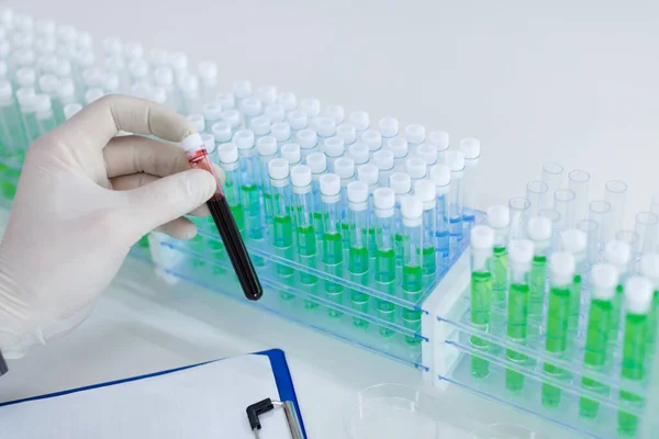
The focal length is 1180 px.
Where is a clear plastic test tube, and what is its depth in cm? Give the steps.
Pixel: (580, 192)
Endpoints: (578, 169), (582, 218)
Size in pixels = sqrt((582 - 578)**2 + (218 - 169)**2) = 49 px
Real size ~ 3.3 cm
Depth = focal length * real size / size in pixels = 1180 * 3.3 / 49 = 79.5 cm
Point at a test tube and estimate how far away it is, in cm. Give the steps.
Pixel: (557, 322)
Endpoints: (550, 406), (563, 251)
Size in pixels = sqrt((563 - 550)**2 + (406 - 251)**2) = 156 px
Real size ~ 9.5 cm
Depth = focal length * real size / size in pixels = 1180 * 9.5 / 156 = 71.9 cm
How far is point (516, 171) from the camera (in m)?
0.969
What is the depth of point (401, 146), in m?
0.833
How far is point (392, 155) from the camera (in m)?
0.824
